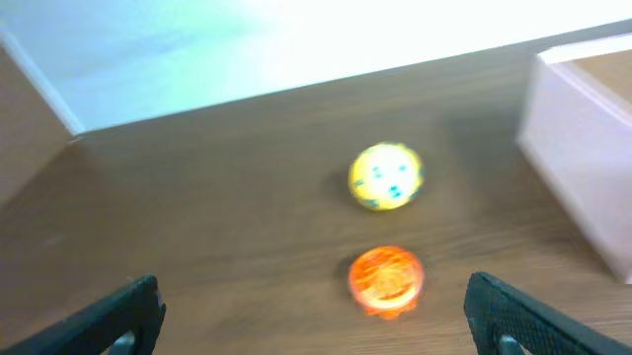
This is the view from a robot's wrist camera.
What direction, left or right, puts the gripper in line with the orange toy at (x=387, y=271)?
Right.
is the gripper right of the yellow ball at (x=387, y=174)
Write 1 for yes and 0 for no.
0
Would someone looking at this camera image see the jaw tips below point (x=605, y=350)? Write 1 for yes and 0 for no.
0.
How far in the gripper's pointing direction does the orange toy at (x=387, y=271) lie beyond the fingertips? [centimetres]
12cm.
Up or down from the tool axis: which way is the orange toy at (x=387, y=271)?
Down.
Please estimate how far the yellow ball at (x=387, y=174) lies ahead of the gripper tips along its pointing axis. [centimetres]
19cm.
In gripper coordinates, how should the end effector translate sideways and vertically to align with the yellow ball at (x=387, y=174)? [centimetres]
6cm to the right / 5cm down.
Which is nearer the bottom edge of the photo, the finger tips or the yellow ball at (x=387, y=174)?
The finger tips.
